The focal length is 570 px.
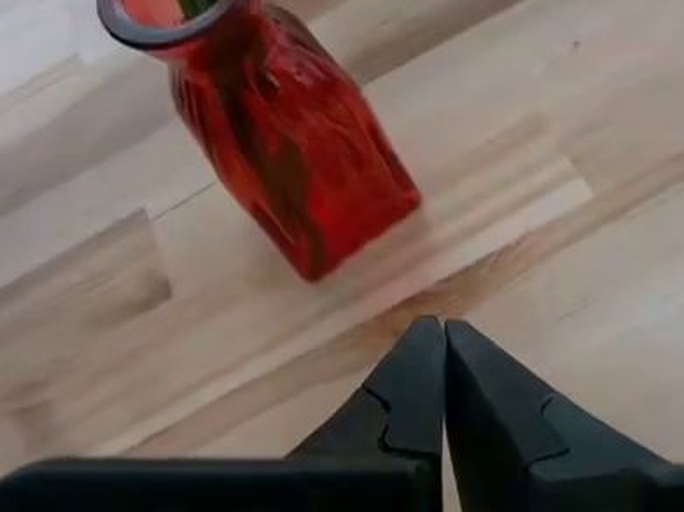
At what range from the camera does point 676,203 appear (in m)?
0.177

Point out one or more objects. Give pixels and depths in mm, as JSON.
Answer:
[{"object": "red vase", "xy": [275, 114], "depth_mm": 145}]

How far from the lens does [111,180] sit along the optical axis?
249mm

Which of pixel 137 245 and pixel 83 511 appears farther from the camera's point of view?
pixel 137 245

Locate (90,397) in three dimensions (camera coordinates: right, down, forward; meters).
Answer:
(-0.092, 0.052, 0.218)

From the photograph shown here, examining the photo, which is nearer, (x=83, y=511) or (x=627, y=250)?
(x=83, y=511)

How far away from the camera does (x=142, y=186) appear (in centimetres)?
24.4

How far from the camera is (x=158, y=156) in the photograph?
0.808 ft

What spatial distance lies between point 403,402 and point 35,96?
27.5cm

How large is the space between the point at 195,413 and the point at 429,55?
16.2cm

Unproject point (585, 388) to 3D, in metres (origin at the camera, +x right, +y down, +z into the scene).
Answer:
(0.075, 0.041, 0.168)

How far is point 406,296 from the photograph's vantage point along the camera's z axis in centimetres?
19.4

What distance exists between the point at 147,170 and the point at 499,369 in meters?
0.202

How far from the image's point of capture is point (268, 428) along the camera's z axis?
194 millimetres

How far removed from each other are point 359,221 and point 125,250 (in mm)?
103

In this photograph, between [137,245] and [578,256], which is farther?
[137,245]

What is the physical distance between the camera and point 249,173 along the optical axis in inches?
6.07

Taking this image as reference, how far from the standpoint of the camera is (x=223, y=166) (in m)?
0.154
